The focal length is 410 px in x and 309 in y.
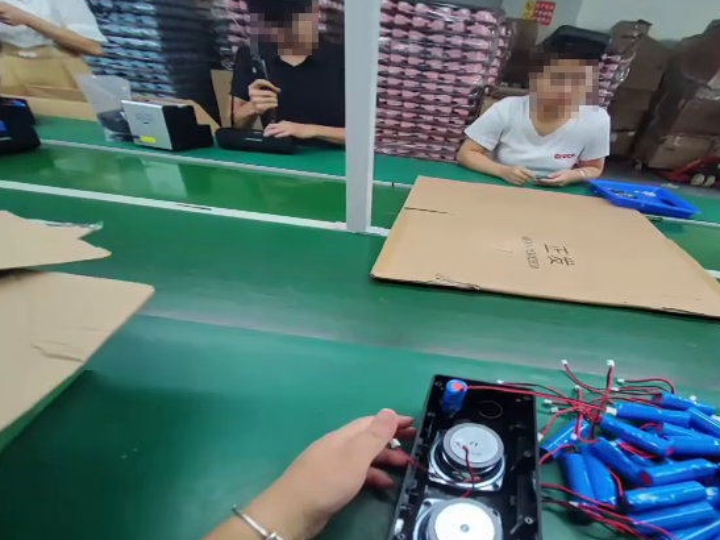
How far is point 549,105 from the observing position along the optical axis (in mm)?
1209

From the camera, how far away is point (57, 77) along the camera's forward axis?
215.0cm

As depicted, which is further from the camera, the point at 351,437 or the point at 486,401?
the point at 486,401

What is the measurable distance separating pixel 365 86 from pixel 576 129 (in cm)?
85.3

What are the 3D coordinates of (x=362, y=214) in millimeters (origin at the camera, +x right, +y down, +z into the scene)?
(12, -135, 819)

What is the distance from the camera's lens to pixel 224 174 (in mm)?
1542

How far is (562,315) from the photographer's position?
0.563m

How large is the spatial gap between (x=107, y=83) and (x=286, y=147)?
487 mm

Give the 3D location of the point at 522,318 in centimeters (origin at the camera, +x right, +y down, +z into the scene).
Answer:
(23.2, 9.0, 55.3)

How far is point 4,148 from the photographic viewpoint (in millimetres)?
1312

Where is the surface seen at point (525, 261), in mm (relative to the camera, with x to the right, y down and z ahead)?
(300, -20, 720)

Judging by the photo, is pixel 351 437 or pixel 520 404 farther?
pixel 520 404

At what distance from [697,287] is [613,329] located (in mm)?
263

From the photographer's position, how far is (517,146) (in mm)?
1385

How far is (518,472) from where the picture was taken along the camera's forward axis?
292 millimetres

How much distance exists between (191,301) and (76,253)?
0.599ft

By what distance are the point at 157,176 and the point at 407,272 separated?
3.726 feet

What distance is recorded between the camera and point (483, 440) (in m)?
0.307

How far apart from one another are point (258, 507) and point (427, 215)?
81.7 centimetres

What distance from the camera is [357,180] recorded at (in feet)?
2.568
